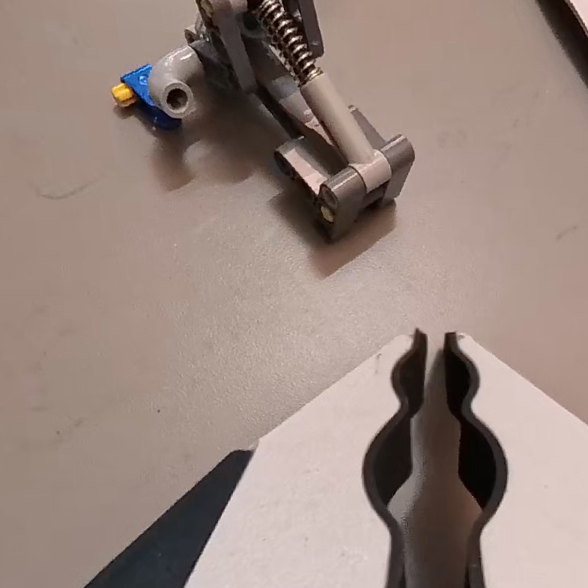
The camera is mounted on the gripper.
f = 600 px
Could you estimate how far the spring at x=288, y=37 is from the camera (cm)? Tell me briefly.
The camera is separated from the spring at x=288, y=37 by 15 cm.
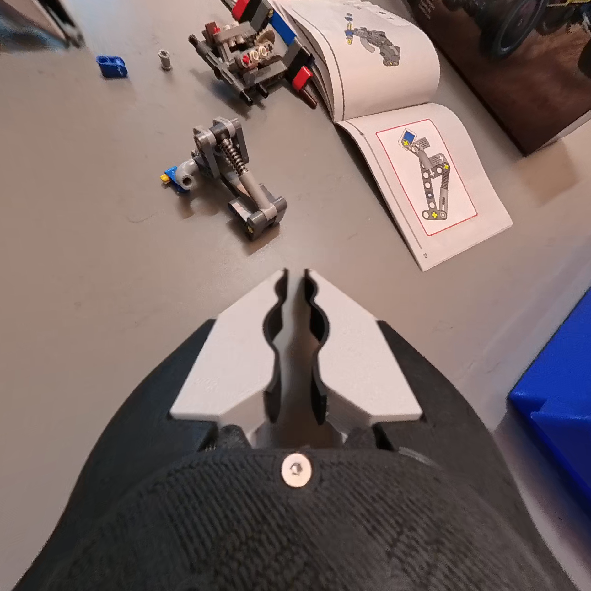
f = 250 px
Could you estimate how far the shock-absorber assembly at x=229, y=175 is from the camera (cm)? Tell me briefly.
The camera is separated from the shock-absorber assembly at x=229, y=175 by 15 cm.
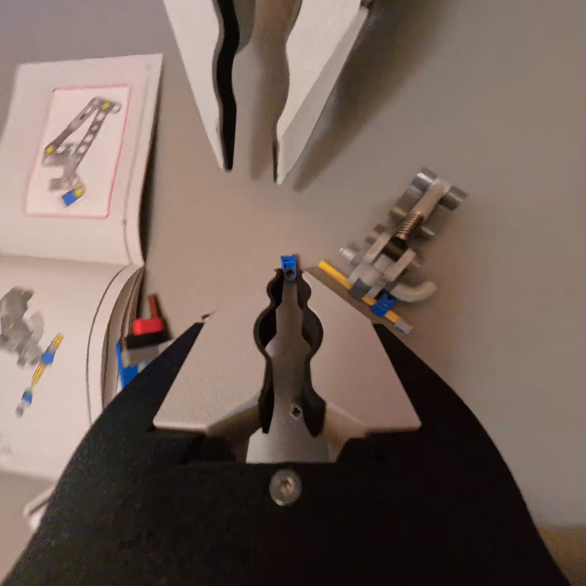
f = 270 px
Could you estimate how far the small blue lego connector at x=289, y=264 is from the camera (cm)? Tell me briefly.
The camera is separated from the small blue lego connector at x=289, y=264 by 15 cm.
